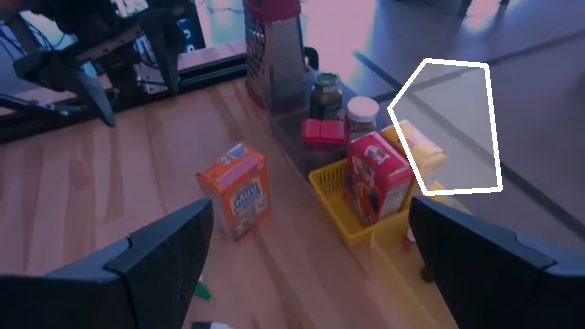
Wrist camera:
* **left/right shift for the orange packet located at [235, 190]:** 7 cm to the left
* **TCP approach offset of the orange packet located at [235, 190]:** 22 cm
